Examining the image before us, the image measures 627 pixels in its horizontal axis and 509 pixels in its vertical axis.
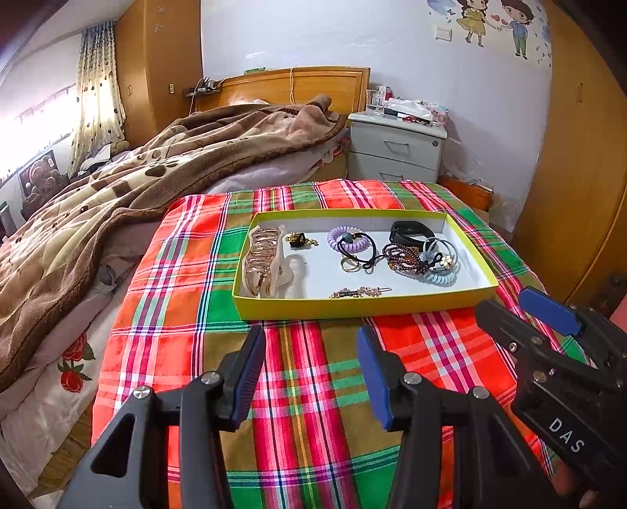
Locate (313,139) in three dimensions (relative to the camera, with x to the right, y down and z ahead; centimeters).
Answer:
(1.1, -43.8, 73.2)

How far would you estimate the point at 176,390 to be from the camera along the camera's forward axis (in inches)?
2.81

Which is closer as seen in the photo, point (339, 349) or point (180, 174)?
point (339, 349)

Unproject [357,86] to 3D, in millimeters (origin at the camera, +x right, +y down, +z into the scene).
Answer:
(256, -987, 1009)

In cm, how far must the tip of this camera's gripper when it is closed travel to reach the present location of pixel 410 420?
7.8

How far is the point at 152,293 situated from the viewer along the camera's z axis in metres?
0.244

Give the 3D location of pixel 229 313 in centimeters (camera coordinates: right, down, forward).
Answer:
(-8.0, 4.4, 22.7)

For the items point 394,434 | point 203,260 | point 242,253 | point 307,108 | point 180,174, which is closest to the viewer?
point 394,434

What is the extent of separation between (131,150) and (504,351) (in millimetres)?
2613

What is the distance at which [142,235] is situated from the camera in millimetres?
418

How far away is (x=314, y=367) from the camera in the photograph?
0.622ft

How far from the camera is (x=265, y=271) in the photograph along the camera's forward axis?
0.208 meters

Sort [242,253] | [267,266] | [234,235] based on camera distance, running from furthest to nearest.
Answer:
[234,235] → [242,253] → [267,266]

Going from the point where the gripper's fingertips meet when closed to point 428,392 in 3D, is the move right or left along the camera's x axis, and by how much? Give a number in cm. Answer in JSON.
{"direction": "right", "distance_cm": 4.0}

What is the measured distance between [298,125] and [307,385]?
942 mm

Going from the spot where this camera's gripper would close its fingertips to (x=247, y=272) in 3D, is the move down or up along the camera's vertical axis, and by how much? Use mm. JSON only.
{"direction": "up", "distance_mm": 32}

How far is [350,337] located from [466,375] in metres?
0.119

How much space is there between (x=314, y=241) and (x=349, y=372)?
0.174m

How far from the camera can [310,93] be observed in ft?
3.760

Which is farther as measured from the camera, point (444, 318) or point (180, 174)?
point (180, 174)

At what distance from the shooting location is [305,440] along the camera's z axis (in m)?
0.144

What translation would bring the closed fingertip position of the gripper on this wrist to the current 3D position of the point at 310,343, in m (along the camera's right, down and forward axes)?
(0.000, 0.030, 0.074)

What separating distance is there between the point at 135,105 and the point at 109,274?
6.621 feet

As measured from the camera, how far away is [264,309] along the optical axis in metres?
0.208

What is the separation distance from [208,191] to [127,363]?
45.4 centimetres

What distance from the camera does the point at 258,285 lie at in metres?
0.209

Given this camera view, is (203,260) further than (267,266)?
Yes
